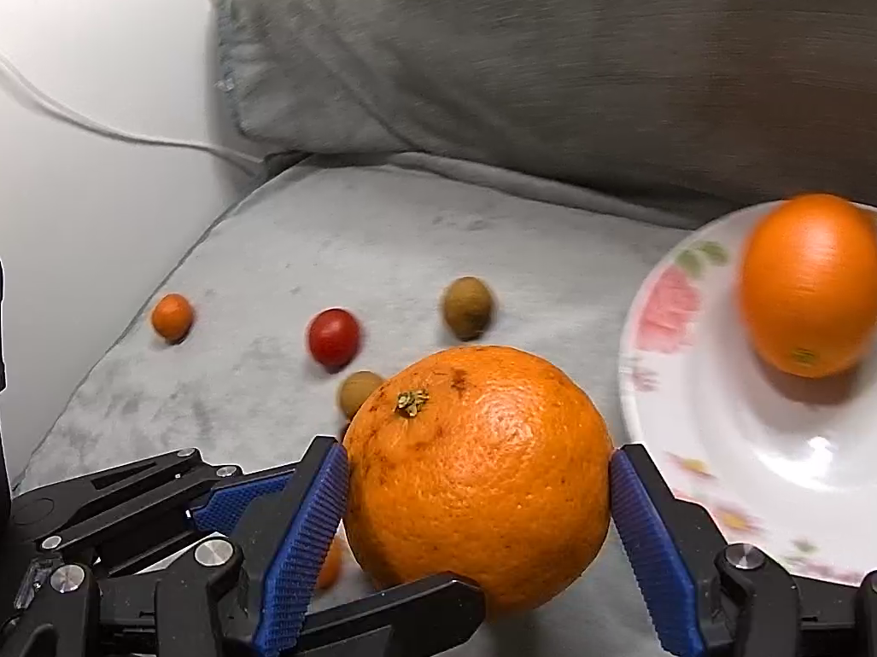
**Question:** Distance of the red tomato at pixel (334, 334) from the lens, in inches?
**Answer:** 11.1 inches.

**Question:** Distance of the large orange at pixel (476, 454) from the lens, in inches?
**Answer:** 4.1 inches.

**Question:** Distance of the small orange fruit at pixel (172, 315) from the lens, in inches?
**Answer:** 14.2 inches.

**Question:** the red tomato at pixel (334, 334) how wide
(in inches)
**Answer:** 1.3 inches.

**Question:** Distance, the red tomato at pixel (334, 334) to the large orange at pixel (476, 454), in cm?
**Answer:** 19.4 centimeters.

